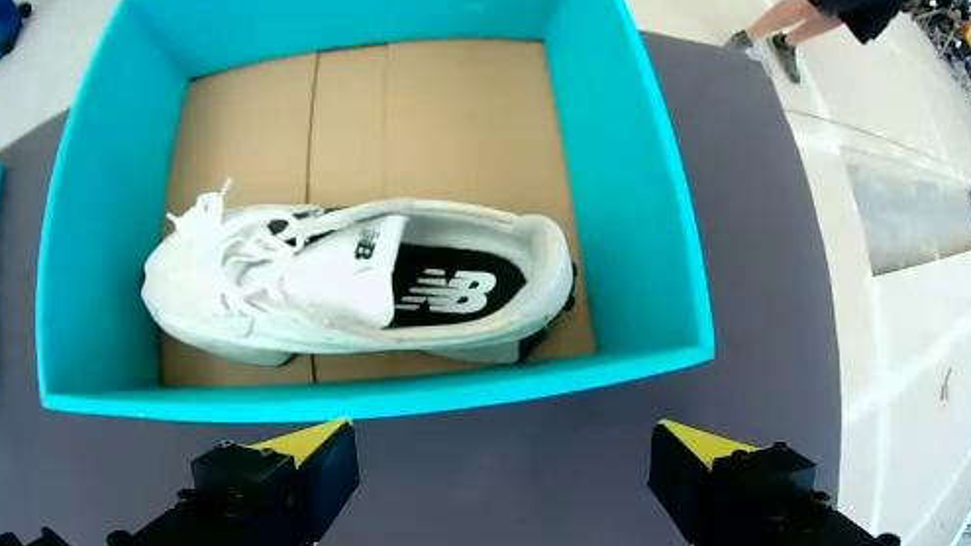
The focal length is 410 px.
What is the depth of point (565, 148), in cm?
32.6
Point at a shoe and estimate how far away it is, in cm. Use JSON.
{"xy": [785, 54], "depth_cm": 147.4}
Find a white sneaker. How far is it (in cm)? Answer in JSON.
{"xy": [263, 285], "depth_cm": 18.9}
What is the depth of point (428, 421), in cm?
28.0
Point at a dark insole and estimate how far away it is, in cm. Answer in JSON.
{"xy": [446, 285], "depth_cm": 25.3}
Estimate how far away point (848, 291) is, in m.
1.344
